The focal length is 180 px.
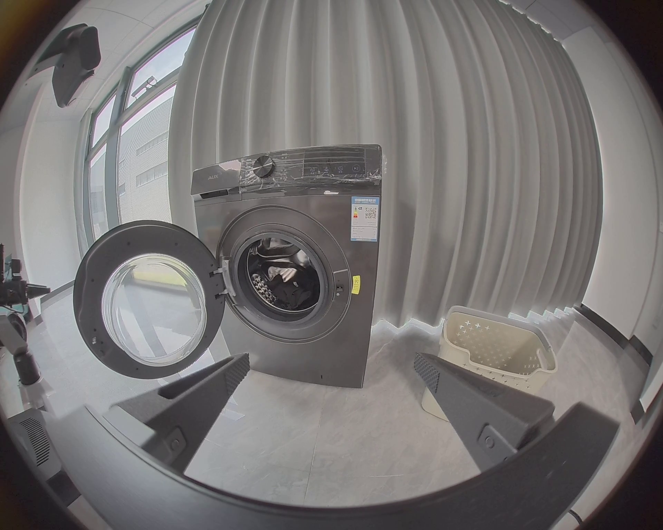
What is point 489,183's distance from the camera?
2.211 ft

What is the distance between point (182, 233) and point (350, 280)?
48.4cm

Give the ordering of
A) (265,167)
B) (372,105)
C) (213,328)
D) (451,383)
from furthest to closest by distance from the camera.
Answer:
(372,105) → (213,328) → (265,167) → (451,383)

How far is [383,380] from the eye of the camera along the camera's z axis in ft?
2.185

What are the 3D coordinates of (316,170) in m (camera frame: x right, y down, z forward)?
(-0.036, -0.225, 0.399)

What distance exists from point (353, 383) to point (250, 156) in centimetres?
84.0

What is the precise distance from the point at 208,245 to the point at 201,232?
0.169ft

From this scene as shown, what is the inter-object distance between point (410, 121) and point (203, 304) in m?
1.111

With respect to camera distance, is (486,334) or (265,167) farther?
(486,334)

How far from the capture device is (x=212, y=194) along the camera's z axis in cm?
46.4

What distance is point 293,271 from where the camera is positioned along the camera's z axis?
2.620 ft

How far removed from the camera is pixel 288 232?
0.475 m

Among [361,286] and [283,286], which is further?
[283,286]

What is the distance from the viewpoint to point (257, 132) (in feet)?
2.460

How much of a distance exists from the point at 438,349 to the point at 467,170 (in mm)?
909

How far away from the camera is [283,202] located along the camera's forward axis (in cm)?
44.1

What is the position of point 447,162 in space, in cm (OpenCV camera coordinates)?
(57.1, -50.4, 71.2)

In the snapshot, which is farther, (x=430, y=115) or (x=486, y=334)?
(x=430, y=115)

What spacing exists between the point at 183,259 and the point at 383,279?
2.932 feet

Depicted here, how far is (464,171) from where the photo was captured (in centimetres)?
67.2

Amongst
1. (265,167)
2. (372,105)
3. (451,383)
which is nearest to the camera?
(451,383)

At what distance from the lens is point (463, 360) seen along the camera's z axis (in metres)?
0.383

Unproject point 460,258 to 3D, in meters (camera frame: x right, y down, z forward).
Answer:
(0.698, -0.034, 0.842)
